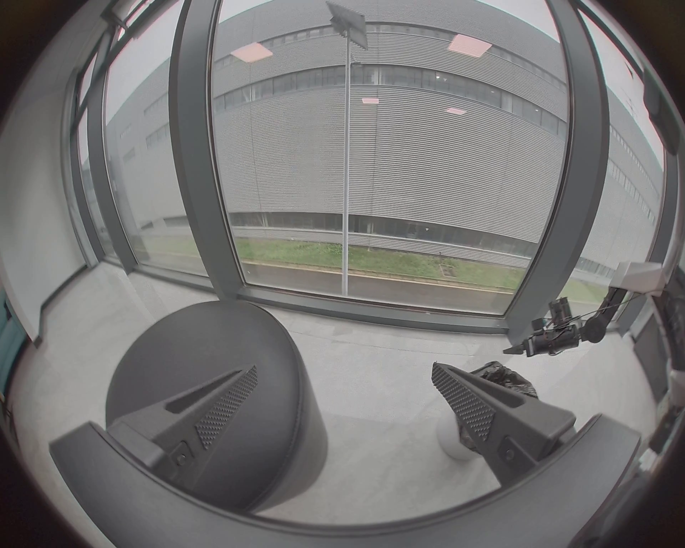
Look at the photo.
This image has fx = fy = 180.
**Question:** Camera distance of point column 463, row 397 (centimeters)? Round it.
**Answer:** Maybe 6 centimeters.

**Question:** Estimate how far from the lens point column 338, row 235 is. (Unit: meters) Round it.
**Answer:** Depth: 0.72 meters.

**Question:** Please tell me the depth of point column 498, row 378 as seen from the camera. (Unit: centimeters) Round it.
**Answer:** Close to 35 centimeters.

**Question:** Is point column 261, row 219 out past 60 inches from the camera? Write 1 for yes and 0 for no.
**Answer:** 0

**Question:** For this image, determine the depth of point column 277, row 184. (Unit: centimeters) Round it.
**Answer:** It's roughly 65 centimeters from the lens.

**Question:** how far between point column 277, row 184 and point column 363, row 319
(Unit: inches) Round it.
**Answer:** It comes to 27 inches.

